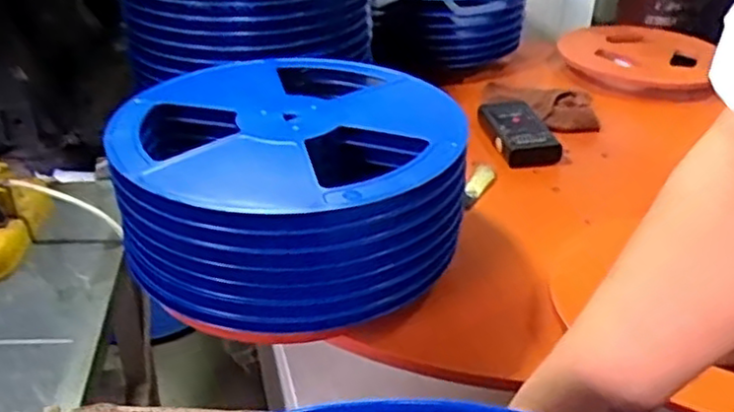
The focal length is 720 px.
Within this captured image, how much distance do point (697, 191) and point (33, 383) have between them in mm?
580

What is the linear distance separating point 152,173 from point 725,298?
1.358 feet

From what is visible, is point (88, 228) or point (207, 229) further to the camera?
point (88, 228)

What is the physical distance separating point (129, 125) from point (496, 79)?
2.169 ft

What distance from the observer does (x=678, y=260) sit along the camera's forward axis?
35.9 centimetres

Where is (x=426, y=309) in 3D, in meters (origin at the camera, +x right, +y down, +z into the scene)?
(0.055, 0.094, 0.654)

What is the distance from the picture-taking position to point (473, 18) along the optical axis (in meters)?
1.11

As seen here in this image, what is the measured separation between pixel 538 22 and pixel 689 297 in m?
1.29

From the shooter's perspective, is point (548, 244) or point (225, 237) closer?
point (225, 237)

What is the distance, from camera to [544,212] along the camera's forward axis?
0.81m

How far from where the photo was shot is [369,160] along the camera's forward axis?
667mm

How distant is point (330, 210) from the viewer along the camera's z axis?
21.04 inches

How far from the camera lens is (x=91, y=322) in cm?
72.9

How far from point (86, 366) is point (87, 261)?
7.19 inches

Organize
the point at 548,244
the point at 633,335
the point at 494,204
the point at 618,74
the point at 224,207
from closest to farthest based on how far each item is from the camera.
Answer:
the point at 633,335 → the point at 224,207 → the point at 548,244 → the point at 494,204 → the point at 618,74

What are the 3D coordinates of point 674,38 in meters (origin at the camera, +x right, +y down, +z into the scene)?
(0.508, -0.277, 1.183)

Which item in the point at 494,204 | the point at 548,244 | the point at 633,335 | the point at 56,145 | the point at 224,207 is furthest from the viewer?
the point at 56,145

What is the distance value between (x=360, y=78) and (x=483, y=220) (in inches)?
8.28

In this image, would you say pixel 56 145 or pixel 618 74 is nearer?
pixel 618 74

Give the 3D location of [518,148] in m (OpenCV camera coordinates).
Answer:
(0.190, -0.073, 0.899)

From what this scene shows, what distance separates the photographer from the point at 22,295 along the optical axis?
0.76m

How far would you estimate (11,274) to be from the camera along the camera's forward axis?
2.561 ft

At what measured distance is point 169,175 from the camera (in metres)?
0.56
